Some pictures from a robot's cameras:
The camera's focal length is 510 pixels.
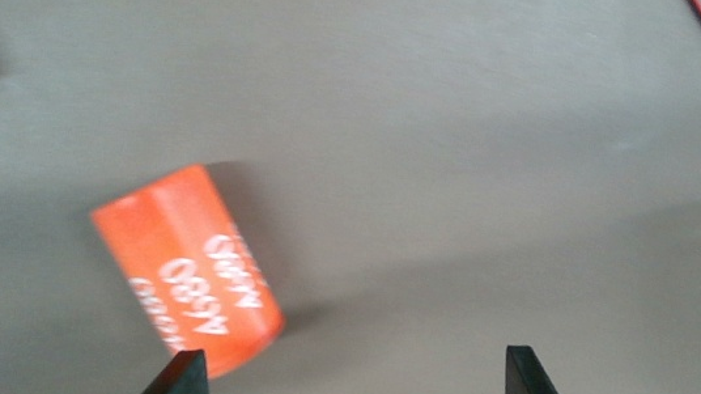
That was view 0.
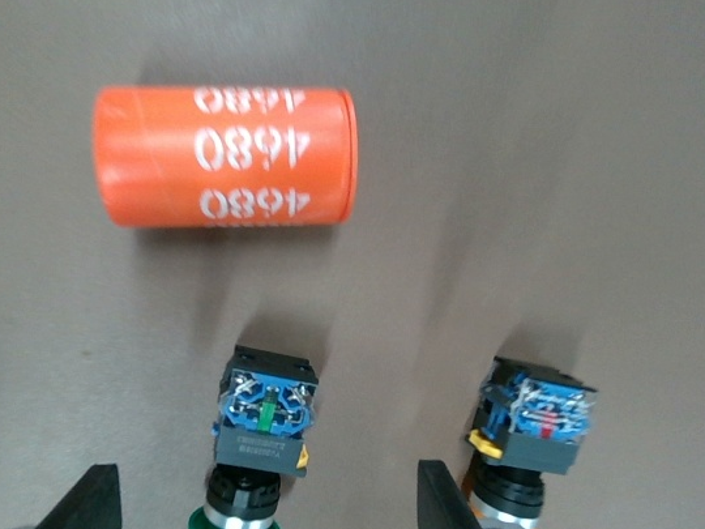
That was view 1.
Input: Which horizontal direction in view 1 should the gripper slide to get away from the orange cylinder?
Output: right
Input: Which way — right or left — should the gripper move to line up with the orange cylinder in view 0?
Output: left
